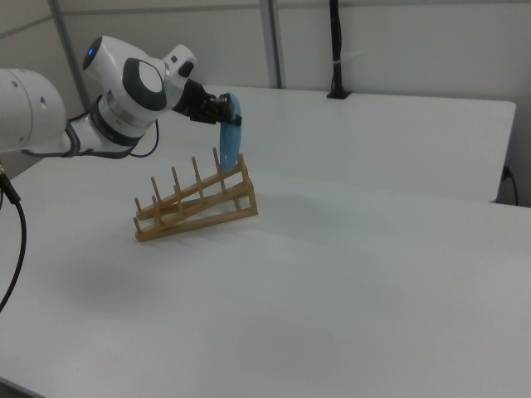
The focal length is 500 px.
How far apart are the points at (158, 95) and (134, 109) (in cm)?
5.0
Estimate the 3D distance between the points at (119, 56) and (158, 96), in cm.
10.3
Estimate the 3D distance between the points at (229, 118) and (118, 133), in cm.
29.3
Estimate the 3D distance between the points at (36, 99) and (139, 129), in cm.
25.2
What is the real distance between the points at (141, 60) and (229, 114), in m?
0.232
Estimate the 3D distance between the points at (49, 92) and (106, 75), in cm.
20.2
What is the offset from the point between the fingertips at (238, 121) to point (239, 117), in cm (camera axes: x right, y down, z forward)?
0.3, -0.7, -1.8
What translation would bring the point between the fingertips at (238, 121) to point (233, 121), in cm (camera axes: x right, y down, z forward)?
-1.0, 0.4, -2.3
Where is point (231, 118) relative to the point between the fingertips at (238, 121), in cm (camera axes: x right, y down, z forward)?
-1.3, -0.2, -2.6
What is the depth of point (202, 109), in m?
1.078
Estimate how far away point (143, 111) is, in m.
0.872
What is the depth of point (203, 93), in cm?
103.7
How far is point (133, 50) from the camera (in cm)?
92.8
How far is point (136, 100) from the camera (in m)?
0.859
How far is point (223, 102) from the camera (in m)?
1.044
